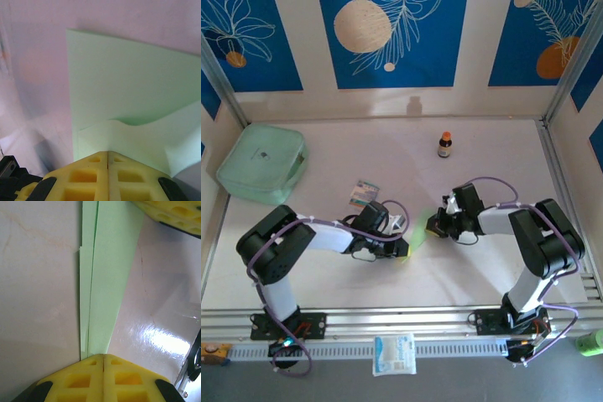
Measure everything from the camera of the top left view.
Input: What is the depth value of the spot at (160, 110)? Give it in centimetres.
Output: Maybe 6.0 centimetres.
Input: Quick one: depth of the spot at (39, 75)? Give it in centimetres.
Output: 13.9 centimetres, roughly.
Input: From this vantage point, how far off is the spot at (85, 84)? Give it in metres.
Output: Approximately 0.092 metres.
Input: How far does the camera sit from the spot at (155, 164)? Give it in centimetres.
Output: Somewhere near 7.0 centimetres.
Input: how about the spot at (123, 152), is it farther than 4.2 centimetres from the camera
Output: yes
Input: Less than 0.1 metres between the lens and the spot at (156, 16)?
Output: yes
